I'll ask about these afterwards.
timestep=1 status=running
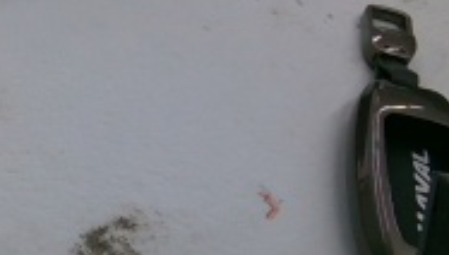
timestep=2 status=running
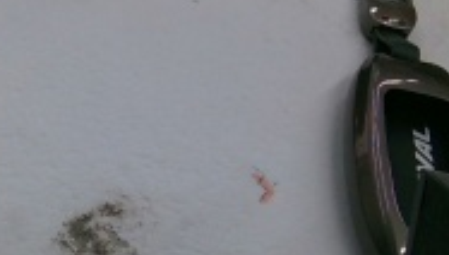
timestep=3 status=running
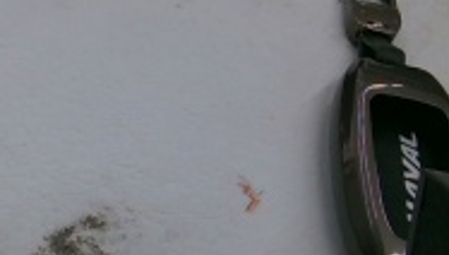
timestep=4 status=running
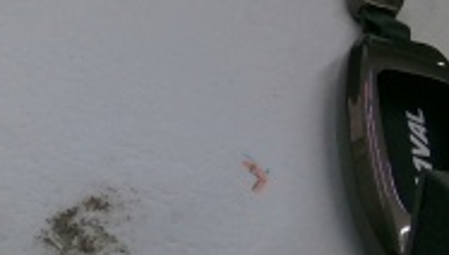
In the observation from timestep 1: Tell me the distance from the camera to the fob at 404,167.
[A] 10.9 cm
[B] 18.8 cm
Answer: [B]
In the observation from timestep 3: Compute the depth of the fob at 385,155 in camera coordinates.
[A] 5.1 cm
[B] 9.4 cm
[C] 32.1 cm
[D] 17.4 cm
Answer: [D]
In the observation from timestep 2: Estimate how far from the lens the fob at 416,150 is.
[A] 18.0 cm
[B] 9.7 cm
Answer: [A]
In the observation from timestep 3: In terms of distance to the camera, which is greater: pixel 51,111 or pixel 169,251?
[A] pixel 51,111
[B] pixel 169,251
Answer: [A]
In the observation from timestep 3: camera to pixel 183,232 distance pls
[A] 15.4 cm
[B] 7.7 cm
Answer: [A]
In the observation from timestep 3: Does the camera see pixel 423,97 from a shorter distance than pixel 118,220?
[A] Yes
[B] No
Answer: [B]
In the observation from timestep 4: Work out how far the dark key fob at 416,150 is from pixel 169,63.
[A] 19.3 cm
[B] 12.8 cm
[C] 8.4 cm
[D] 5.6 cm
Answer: [C]
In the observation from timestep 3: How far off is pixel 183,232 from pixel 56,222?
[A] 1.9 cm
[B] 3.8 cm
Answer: [B]
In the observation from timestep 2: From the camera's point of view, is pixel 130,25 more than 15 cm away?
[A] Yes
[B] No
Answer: [A]
